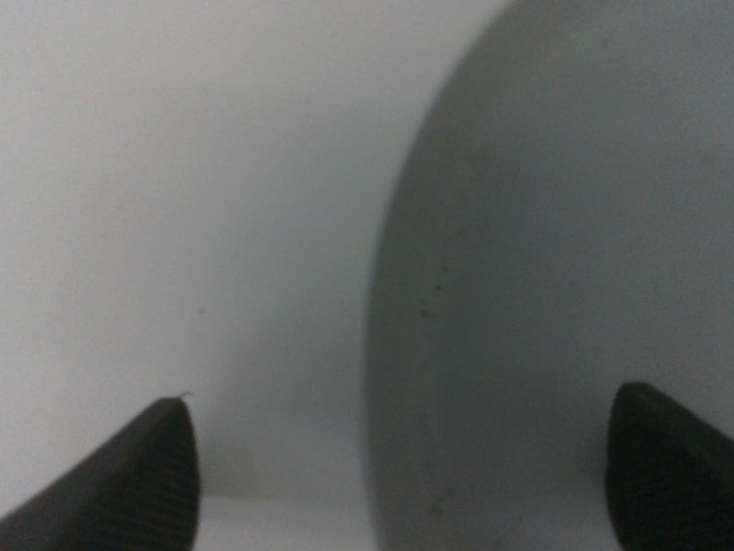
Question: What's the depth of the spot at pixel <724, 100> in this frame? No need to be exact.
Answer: 6 inches.

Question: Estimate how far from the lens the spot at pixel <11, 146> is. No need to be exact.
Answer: 6 inches.

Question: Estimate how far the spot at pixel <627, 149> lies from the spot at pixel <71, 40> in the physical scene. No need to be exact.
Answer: 5 inches.

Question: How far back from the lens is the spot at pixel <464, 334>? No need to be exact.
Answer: 5 inches.

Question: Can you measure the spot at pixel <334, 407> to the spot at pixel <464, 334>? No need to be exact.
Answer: 1 inch.

